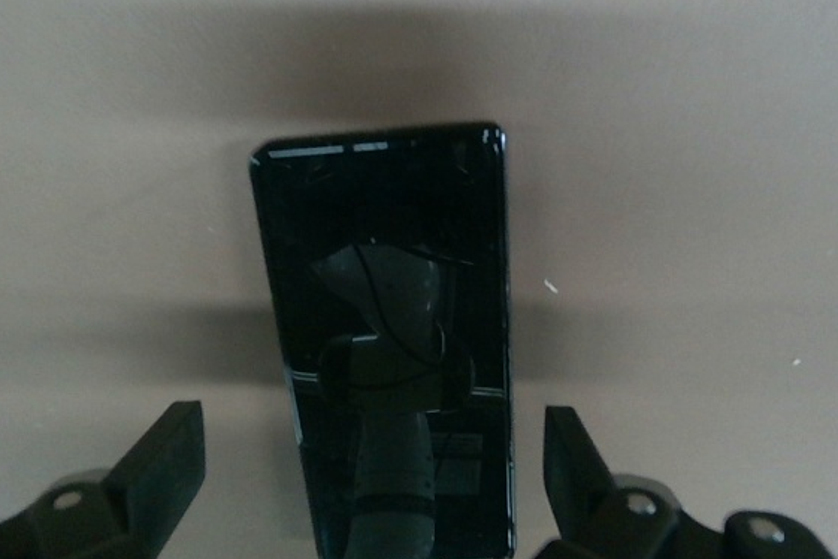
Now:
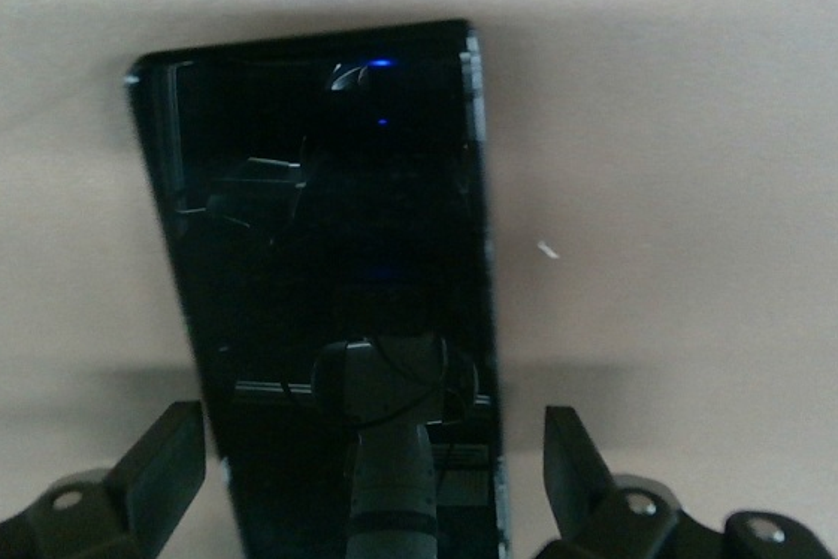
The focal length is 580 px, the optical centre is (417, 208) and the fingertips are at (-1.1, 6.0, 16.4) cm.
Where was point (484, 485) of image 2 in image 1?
[477, 474]
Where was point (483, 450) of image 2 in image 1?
[477, 440]
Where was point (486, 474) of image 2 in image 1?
[479, 464]
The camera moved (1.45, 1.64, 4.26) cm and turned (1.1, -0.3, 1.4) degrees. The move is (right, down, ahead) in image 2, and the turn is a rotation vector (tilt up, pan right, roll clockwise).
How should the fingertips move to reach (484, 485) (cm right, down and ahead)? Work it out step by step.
Same point in image 1: (477, 474)
Lens distortion: small
Without the rotation = (477, 474) rotated by (-1.1, 0.3, -1.4) degrees = (487, 486)
Shift in x = 487 - 484 = 3 px, too small to triangulate
Estimated depth ≈ 14.8 cm
Right of the camera = (x - centre x) · depth / focal length = (484 - 417) · 14.8 / 580 = 1.7 cm
Down from the camera = (y - centre y) · depth / focal length = (485 - 208) · 14.8 / 580 = 7.1 cm
Offset = (right, down, depth) - fingertips = (1.7, 7.1, 14.8) - (-1.1, 6.0, 16.4) = (2.8, 1.1, -1.6) cm
Between the fingers? maybe
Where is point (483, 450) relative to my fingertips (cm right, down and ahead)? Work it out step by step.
Same point in image 1: (477, 440)
Lens distortion: small
Without the rotation = (477, 440) rotated by (-1.1, 0.3, -1.4) degrees = (486, 452)
Shift in x = 486 - 483 = 3 px, too small to triangulate
Estimated depth ≈ 14.4 cm
Right of the camera = (x - centre x) · depth / focal length = (483 - 417) · 14.4 / 580 = 1.6 cm
Down from the camera = (y - centre y) · depth / focal length = (450 - 208) · 14.4 / 580 = 6.0 cm
Offset = (right, down, depth) - fingertips = (1.6, 6.0, 14.4) - (-1.1, 6.0, 16.4) = (2.7, 0.0, -2.0) cm
Between the fingers? maybe
